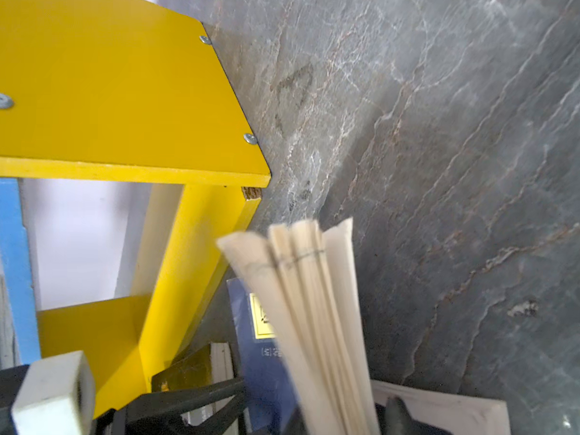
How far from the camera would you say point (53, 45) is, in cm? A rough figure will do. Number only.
24
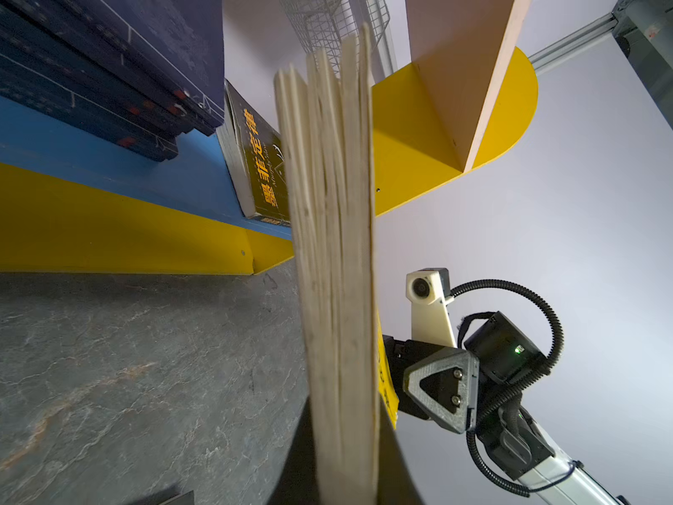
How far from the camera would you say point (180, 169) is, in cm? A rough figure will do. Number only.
24
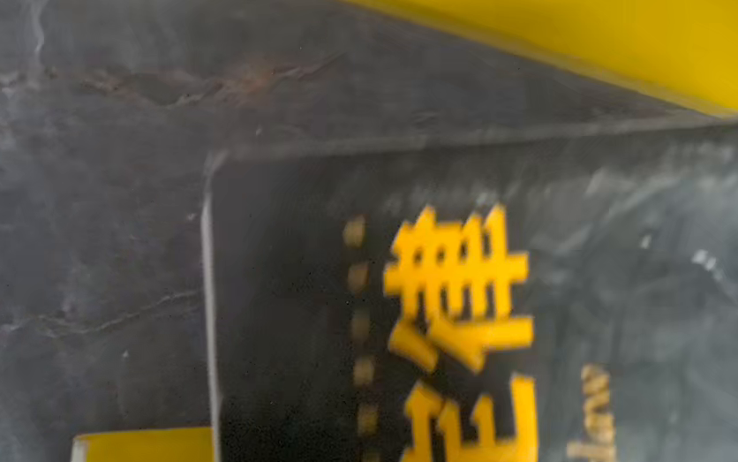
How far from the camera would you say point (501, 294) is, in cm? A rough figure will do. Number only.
10
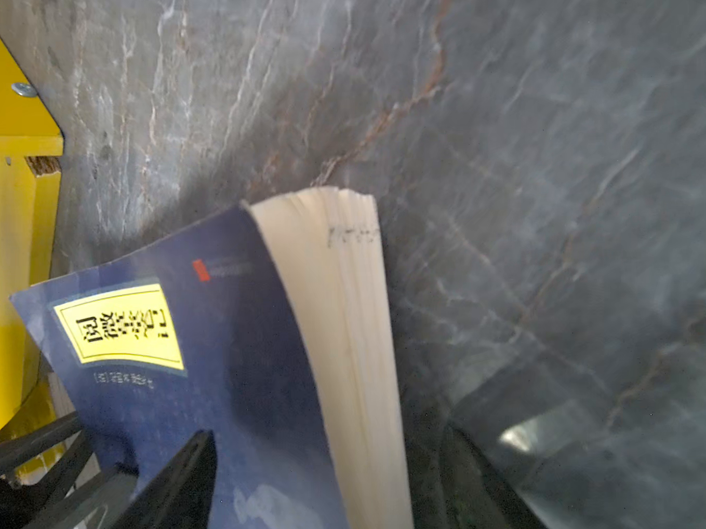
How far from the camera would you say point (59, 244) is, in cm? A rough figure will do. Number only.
21
